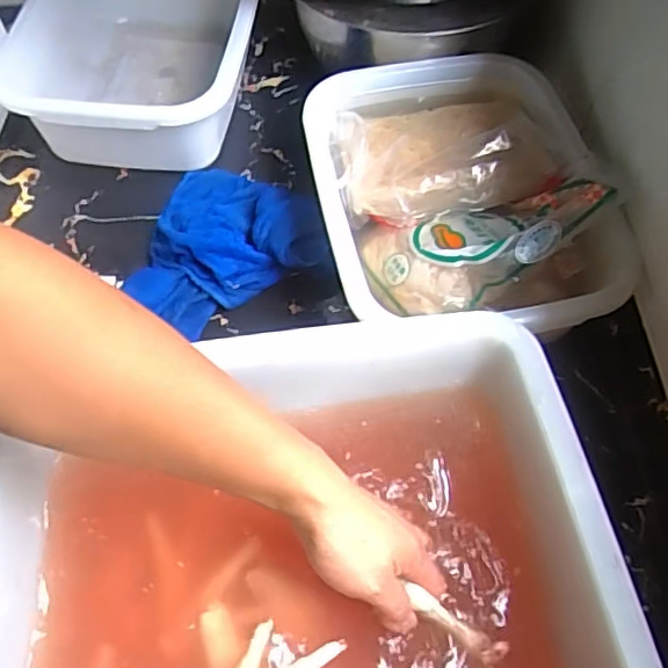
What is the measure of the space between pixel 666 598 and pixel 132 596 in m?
0.38

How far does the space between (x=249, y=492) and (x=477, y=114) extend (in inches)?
16.29

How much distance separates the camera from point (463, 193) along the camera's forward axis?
56.4 cm

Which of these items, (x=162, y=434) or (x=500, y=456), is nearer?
(x=162, y=434)

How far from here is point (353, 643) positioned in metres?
0.44

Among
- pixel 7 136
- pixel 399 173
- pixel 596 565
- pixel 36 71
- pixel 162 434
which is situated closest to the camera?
pixel 162 434

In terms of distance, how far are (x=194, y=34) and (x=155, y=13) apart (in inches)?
1.94

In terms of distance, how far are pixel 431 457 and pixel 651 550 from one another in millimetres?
191

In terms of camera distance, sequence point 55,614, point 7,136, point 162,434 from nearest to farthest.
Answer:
point 162,434
point 55,614
point 7,136

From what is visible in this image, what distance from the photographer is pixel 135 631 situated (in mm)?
444

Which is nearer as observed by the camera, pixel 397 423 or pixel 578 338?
pixel 397 423

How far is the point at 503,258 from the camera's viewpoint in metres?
0.53

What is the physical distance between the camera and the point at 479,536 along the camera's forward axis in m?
0.46

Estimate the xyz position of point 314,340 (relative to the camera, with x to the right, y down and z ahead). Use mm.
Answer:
(-13, 4, 460)

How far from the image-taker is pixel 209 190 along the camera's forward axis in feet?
2.29

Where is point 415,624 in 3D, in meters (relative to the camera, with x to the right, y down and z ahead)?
(0.052, 0.186, 0.430)

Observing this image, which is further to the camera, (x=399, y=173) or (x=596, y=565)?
(x=399, y=173)

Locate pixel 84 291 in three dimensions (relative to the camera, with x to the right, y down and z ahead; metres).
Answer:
(-0.115, -0.019, 0.308)

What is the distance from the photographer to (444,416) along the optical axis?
49.5 centimetres

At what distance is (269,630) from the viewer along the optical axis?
43.5cm

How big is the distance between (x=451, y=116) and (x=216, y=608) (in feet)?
1.51

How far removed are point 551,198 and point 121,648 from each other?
17.98 inches

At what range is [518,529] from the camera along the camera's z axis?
0.45 meters
